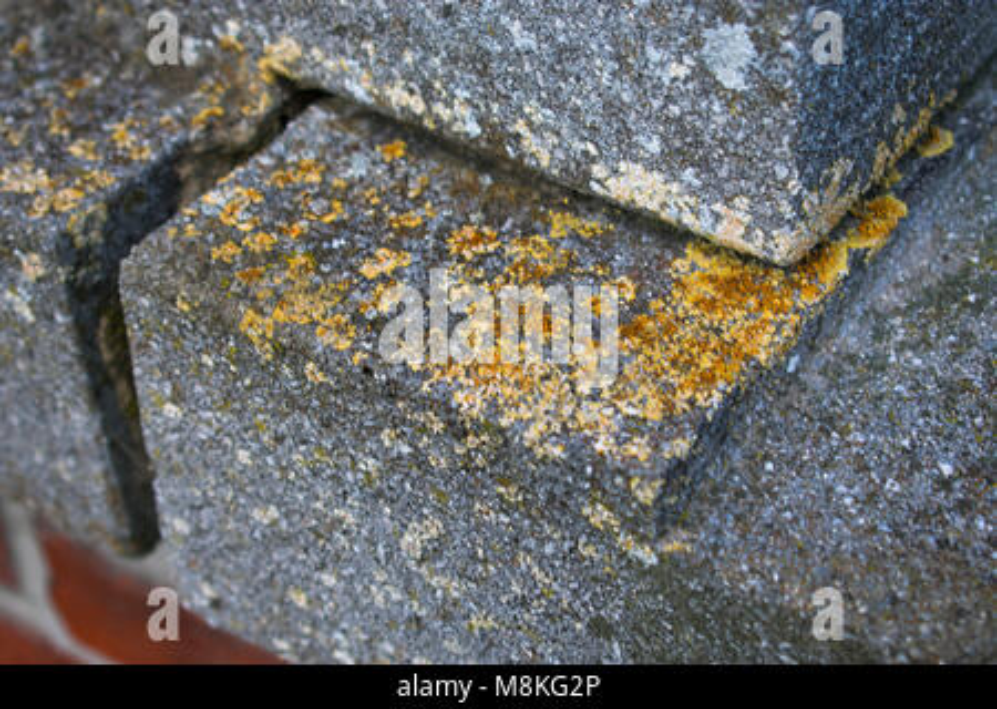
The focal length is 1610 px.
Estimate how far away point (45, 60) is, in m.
0.518
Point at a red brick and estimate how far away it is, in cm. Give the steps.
Pixel: (127, 614)
Opposite edges: (49, 563), (278, 661)
Span in the image = √((278 − 49)² + (661 − 563)²) = 249 px
True span ≈ 8.9 cm
Depth = focal length × true span / span in the image = 1610 × 8.9 / 249 = 57.5 cm
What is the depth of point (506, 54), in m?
0.444
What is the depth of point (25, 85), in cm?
51.3
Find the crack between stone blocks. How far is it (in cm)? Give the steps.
Pixel: (109, 311)
Opposite edges: (109, 541), (282, 80)
Span in the image = √((282 − 109)² + (541 − 80)²) = 492 px
True span ≈ 15.2 cm
Depth = focal length × true span / span in the image = 1610 × 15.2 / 492 = 49.7 cm
